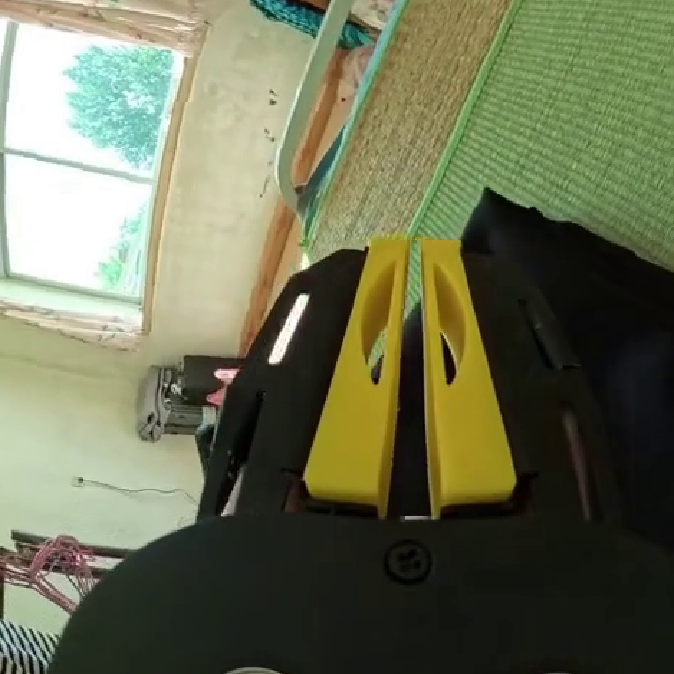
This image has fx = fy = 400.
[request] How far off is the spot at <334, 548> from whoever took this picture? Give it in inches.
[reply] Approx. 2.1 in.
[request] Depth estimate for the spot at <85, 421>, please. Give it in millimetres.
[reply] Approx. 3557 mm.
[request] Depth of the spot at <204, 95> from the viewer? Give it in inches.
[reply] Approx. 91.2 in.
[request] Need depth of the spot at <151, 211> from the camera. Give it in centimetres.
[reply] Approx. 289.0 cm.
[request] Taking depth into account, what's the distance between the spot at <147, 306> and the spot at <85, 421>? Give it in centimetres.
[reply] Approx. 133.2 cm.
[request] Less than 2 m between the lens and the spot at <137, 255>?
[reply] No.
